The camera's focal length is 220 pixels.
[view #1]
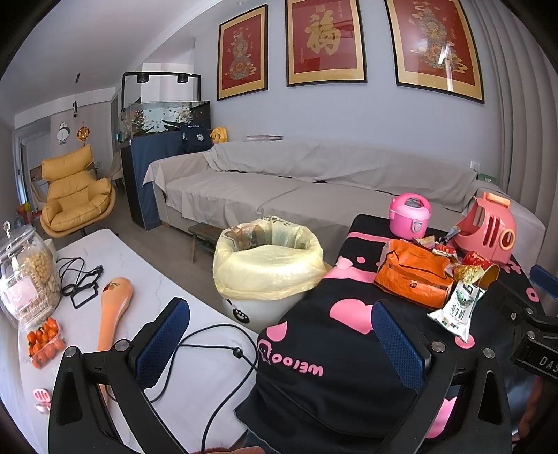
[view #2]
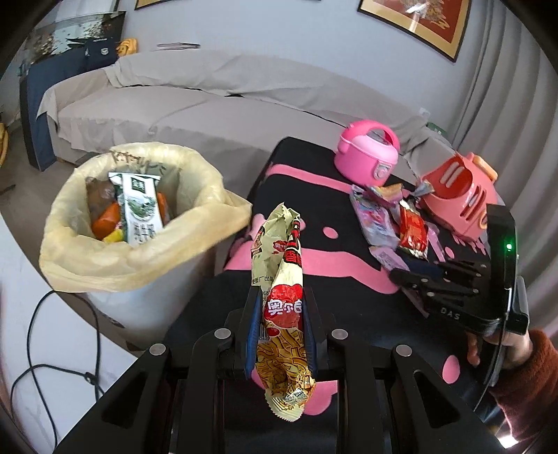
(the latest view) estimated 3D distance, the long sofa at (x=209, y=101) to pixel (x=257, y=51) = 1.4ft
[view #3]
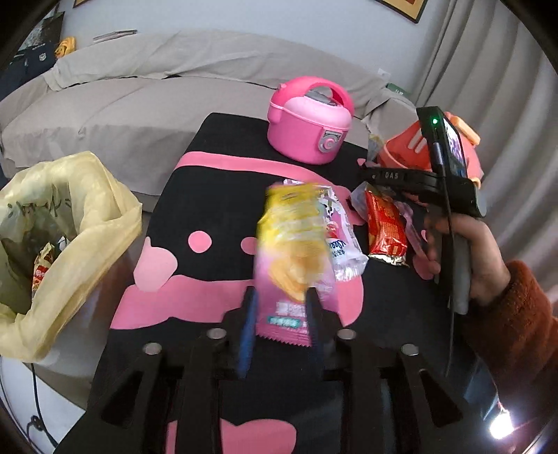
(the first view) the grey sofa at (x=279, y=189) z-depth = 4.2ft
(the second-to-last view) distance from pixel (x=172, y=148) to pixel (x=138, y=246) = 0.6ft
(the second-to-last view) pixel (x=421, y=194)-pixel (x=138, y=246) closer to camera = Pixel (x=138, y=246)
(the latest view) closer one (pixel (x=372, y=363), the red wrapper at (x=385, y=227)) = Pixel (x=372, y=363)
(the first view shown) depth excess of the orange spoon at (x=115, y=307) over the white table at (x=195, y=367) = 0.2ft
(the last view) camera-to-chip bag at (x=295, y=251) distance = 0.5ft
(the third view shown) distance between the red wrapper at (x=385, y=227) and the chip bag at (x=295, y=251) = 0.4ft
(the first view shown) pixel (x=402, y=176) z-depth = 3.7ft
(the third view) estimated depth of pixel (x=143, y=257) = 0.5ft
